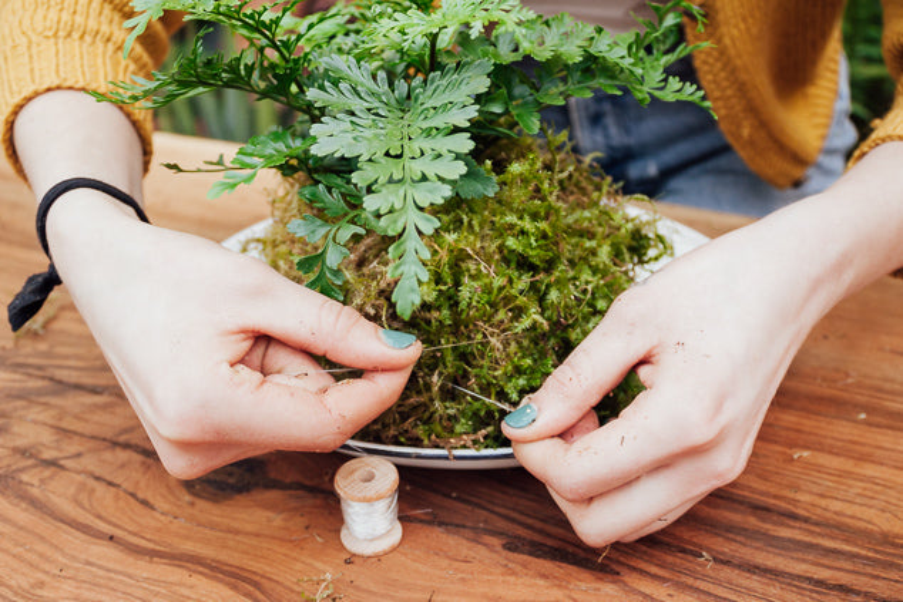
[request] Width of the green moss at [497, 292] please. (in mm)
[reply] 178 millimeters
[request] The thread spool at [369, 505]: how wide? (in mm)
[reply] 24 millimeters
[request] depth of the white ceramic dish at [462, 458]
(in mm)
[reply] 373 millimeters
